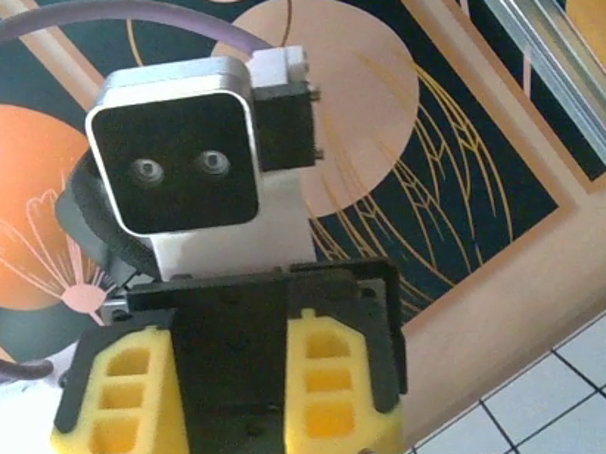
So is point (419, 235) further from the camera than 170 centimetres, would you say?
no
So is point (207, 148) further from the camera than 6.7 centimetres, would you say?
yes
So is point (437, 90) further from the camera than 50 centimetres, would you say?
yes
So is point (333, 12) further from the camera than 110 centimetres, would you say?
no
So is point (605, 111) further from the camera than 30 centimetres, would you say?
yes
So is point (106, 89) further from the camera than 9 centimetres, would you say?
yes
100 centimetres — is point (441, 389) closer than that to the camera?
yes
